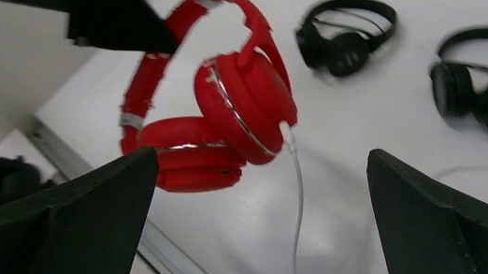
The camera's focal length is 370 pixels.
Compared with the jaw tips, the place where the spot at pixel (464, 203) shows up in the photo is lower.
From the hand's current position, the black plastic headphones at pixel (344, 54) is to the right.
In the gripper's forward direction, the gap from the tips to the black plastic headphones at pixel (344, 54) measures 32 cm.
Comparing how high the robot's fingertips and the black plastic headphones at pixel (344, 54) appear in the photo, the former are lower.
